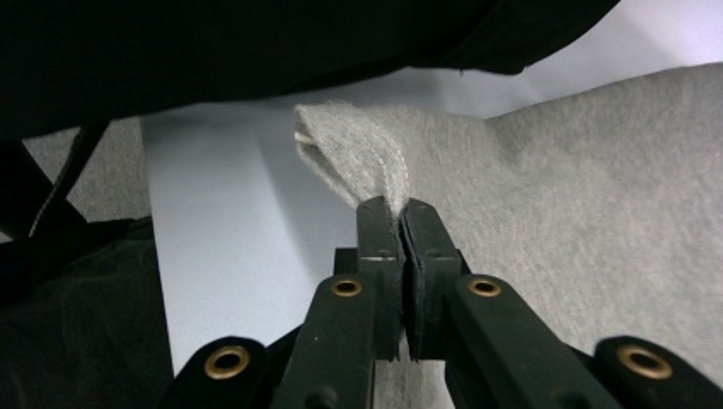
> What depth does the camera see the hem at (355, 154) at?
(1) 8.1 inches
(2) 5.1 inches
2
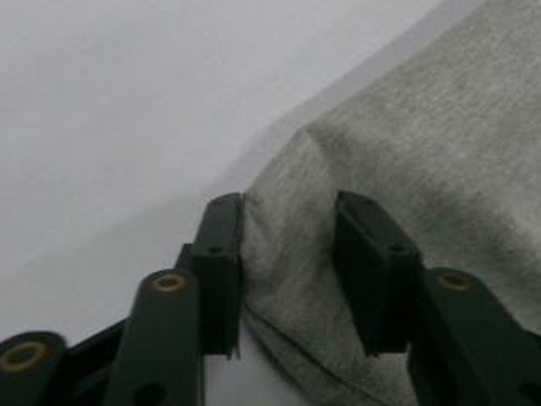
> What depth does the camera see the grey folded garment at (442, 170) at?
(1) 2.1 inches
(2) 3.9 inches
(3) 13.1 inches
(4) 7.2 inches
2
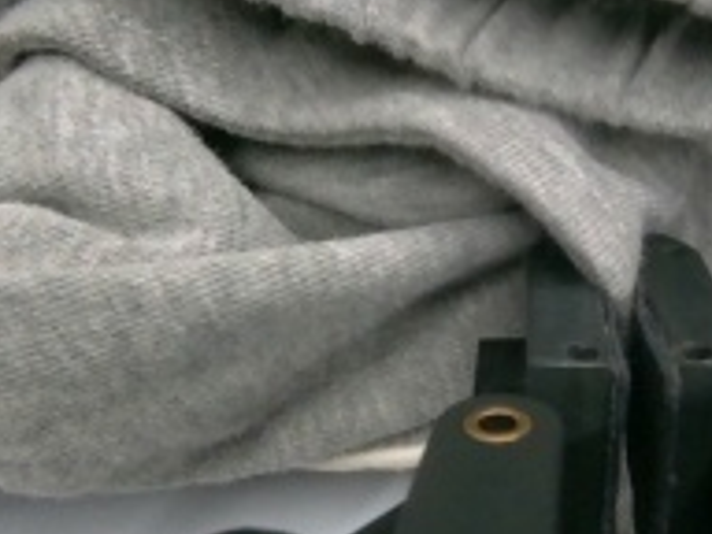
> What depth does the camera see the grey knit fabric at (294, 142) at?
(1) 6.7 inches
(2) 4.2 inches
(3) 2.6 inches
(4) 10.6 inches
2
